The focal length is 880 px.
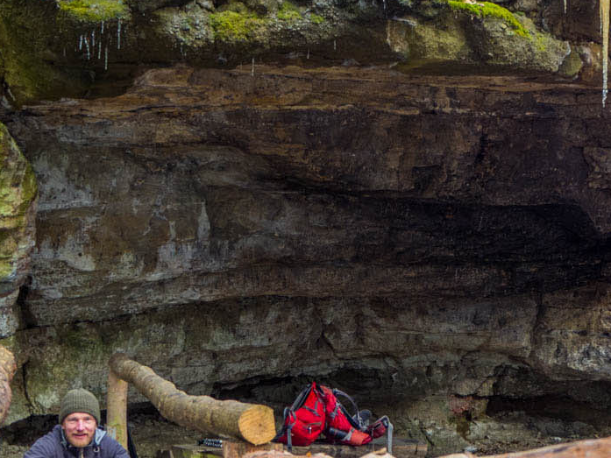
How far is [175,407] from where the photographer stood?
23.2 ft

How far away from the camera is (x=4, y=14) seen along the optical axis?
298 inches

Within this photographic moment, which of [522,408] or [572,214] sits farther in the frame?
[522,408]

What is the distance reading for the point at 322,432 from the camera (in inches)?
373

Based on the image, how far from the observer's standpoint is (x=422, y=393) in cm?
1316

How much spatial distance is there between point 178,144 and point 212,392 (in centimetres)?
436

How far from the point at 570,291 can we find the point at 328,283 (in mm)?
3435

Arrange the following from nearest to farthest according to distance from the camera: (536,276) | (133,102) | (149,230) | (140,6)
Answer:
(140,6)
(133,102)
(149,230)
(536,276)

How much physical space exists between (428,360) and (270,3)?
701 cm

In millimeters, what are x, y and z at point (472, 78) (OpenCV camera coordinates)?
(1583, -1415, 8321)

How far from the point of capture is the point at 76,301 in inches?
412

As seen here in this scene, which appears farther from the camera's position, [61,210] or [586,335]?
[586,335]

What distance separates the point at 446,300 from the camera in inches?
492

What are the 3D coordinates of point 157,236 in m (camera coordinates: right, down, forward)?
(-1.62, 0.11, 10.51)

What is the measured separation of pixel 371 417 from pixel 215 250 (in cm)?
351

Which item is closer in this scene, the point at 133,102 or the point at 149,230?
the point at 133,102

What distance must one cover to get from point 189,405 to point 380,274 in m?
5.77

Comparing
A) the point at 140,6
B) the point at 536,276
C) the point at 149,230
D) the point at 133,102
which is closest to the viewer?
the point at 140,6

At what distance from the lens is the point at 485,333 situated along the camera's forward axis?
41.1 feet

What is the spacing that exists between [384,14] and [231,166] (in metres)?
3.51

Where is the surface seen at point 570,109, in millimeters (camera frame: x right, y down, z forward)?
(2946, -1332, 9615)

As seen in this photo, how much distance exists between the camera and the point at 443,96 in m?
8.88

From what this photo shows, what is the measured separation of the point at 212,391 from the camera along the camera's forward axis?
12845mm
